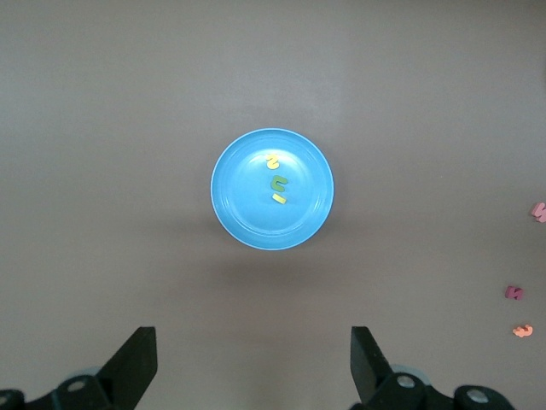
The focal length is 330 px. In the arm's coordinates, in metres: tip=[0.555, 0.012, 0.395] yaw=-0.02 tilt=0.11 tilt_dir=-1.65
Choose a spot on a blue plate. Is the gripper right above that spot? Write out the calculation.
Blue plate: pixel (241, 197)
Spot straight below the gripper: (270, 200)
Error right in the picture ≈ -0.048 m
Error up in the picture ≈ 0.005 m
Picture right, in the arm's axes = (cos(yaw), sin(yaw)) = (cos(-0.02), sin(-0.02)) = (1.000, -0.020)
Picture up, in the arm's axes = (-sin(yaw), cos(yaw)) = (0.020, 1.000)
Move = error right × picture right + error up × picture up = -0.048 × (1.000, -0.020) + 0.005 × (0.020, 1.000) = (-0.048, 0.006) m
Target = tip + move = (0.555, 0.012) + (-0.048, 0.006) = (0.507, 0.018) m
Distance to move = √((-0.048)² + 0.006²) = 0.048 m
Lined up (within 0.02 m)? 0.048 ≥ 0.02, so no
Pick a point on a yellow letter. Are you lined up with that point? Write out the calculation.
Yellow letter: pixel (273, 161)
Spot straight below the gripper: (270, 200)
Error right in the picture ≈ 0.006 m
Error up in the picture ≈ 0.062 m
Picture right, in the arm's axes = (cos(yaw), sin(yaw)) = (cos(-0.02), sin(-0.02)) = (1.000, -0.020)
Picture up, in the arm's axes = (-sin(yaw), cos(yaw)) = (0.020, 1.000)
Move = error right × picture right + error up × picture up = 0.006 × (1.000, -0.020) + 0.062 × (0.020, 1.000) = (0.007, 0.062) m
Target = tip + move = (0.555, 0.012) + (0.007, 0.062) = (0.562, 0.074) m
Distance to move = √(0.007² + 0.062²) = 0.062 m
Lined up (within 0.02 m)? 0.062 ≥ 0.02, so no
